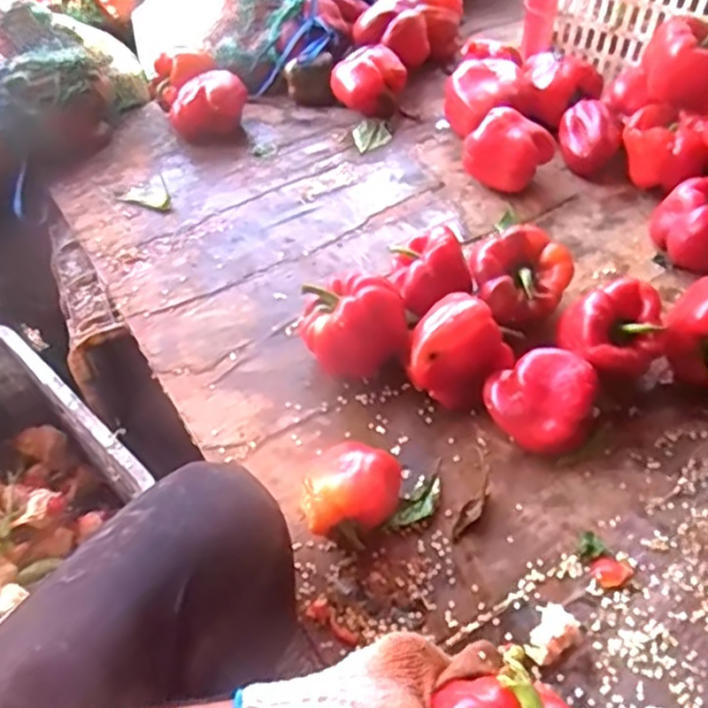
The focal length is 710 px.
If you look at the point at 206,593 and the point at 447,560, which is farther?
the point at 447,560

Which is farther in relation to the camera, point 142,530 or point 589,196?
point 589,196

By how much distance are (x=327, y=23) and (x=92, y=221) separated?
44.6cm

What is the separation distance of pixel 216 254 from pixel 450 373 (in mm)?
320

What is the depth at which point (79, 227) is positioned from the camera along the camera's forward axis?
85.7 centimetres

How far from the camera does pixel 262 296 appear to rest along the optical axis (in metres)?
0.763

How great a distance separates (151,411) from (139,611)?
0.650 metres

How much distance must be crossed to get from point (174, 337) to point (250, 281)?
10.6 cm

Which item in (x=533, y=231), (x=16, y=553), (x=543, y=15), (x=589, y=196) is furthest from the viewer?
(x=543, y=15)

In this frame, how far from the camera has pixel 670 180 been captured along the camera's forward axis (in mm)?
819

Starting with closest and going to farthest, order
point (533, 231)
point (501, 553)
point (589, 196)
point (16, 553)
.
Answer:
point (501, 553), point (533, 231), point (16, 553), point (589, 196)

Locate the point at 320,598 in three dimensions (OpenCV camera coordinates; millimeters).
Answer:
(-26, 193, 558)

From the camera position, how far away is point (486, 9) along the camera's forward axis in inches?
46.87

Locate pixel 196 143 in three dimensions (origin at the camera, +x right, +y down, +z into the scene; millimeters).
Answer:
(-212, -284, 955)

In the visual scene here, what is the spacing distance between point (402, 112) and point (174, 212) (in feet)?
1.159

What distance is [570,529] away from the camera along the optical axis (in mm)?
585

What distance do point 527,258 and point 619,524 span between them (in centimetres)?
26.2

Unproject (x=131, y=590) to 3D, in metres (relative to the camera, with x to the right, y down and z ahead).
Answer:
(-0.138, 0.147, 0.440)

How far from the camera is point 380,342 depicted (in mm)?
658

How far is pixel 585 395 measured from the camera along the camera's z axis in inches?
23.58

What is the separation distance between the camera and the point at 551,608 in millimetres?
543

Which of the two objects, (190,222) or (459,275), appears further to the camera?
(190,222)

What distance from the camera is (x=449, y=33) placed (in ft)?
3.536
